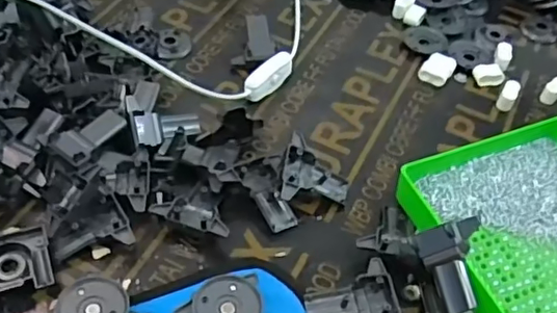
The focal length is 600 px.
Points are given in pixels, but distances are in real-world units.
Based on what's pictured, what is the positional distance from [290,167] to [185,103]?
4.85 inches

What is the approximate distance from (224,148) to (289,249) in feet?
0.327

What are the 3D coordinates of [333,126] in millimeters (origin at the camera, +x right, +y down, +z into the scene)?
(46, -25, 514)

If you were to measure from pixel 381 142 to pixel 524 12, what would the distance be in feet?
0.848

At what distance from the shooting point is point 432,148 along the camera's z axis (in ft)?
1.659

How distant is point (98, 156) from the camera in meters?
0.452

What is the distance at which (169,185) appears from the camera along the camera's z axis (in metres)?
0.435

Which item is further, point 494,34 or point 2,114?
point 494,34

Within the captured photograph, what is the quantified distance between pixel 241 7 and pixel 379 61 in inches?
6.01

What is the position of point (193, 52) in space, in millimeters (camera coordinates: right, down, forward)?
(-80, -97, 566)

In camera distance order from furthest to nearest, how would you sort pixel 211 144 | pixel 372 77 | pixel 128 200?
1. pixel 372 77
2. pixel 211 144
3. pixel 128 200

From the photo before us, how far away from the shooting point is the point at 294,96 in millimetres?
538

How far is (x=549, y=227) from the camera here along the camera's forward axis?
43.6 centimetres

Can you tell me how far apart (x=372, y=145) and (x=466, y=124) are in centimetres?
8.9

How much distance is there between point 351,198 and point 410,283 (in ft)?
0.271

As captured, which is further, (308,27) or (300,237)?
(308,27)

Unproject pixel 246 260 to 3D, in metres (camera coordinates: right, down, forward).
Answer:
(-0.023, 0.074, 0.418)

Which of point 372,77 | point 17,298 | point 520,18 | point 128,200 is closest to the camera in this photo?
point 17,298

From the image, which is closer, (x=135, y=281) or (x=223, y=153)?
(x=135, y=281)

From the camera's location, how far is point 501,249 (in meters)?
0.426

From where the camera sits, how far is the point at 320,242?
1.433ft

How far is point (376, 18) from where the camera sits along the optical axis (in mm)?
629

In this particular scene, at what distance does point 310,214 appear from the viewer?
0.451 meters
